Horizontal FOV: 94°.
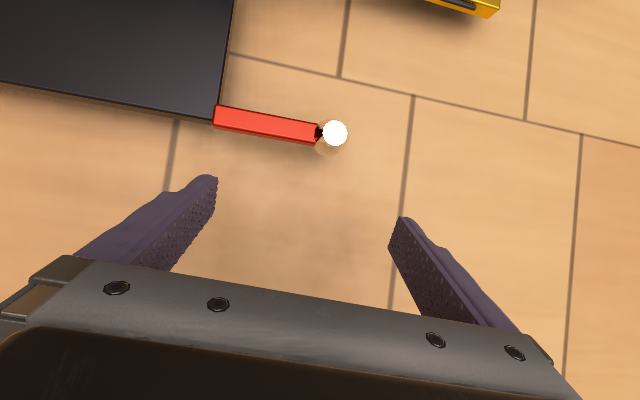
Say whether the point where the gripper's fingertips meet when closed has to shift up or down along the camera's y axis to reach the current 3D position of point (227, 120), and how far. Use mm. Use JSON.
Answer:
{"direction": "up", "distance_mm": 57}

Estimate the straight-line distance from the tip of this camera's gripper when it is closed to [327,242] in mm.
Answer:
57

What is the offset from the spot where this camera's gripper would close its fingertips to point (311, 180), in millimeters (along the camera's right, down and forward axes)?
(1, -24, 49)

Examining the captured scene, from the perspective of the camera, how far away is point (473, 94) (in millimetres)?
267

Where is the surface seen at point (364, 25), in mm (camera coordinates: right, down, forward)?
(37, -144, 248)

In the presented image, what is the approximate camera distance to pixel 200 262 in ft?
0.706

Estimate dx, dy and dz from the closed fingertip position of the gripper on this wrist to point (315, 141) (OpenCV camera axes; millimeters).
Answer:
(5, -47, 8)

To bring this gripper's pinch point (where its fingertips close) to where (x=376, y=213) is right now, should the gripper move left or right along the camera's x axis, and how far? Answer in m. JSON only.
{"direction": "right", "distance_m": 0.054}

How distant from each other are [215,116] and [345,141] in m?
0.081

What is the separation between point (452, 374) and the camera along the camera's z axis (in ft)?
0.203

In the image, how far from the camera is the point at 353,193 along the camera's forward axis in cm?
24.1

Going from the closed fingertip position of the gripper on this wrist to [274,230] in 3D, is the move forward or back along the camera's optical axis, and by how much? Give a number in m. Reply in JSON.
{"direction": "forward", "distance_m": 0.041}

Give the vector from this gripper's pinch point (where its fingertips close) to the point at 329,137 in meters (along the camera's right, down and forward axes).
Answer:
(0.014, -0.048, 0.002)

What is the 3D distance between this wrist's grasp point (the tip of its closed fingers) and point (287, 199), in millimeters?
48

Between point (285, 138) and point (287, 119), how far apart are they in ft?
0.040

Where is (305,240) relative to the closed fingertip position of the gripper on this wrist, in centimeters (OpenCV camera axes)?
(-0.3, 2.2, 4.6)

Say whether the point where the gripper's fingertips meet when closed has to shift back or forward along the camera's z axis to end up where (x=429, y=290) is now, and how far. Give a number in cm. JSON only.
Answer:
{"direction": "back", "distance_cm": 5.1}

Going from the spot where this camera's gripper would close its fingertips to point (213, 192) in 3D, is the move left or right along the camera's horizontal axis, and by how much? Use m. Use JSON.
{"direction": "left", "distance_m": 0.052}

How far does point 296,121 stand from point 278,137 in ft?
0.051

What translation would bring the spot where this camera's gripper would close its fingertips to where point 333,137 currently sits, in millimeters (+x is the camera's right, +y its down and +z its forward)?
(16, -48, 3)
